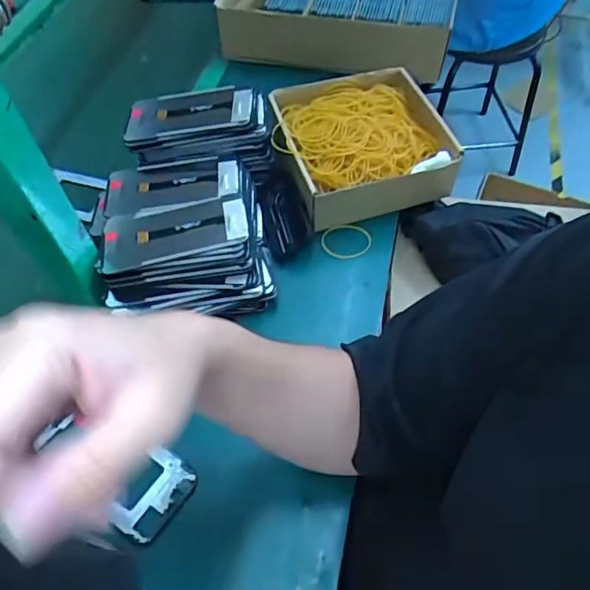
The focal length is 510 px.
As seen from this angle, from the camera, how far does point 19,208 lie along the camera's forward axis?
43.6 cm

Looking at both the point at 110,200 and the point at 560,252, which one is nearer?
the point at 560,252

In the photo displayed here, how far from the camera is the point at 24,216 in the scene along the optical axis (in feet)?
1.464

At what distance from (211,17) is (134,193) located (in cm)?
57.9

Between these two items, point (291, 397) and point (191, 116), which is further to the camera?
point (191, 116)

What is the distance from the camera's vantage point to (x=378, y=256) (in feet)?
2.025

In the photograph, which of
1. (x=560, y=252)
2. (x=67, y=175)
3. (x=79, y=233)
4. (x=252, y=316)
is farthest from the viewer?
(x=67, y=175)

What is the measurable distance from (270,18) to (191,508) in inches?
27.97

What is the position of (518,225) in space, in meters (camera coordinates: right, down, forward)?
(0.261, -0.081, 0.591)

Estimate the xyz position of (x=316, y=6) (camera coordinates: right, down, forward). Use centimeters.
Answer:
(3.4, -46.2, 81.2)

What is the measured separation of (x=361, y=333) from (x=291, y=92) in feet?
1.096

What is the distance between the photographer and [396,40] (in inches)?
29.19

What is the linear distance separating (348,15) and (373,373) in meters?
0.648

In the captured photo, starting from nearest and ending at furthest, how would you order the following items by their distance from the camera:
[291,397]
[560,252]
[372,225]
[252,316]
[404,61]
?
[560,252] < [291,397] < [252,316] < [372,225] < [404,61]

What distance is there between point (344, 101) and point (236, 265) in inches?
11.11

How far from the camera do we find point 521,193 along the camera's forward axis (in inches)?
50.66

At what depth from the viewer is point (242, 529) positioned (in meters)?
0.495

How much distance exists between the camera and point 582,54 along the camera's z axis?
2118 mm

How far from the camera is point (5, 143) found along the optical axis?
0.385m

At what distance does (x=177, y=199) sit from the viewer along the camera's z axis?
1.876 feet

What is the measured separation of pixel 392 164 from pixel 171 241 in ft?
0.918

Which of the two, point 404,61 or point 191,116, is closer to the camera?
point 191,116

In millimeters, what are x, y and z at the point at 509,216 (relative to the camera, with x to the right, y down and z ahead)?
(260, -94, 613)
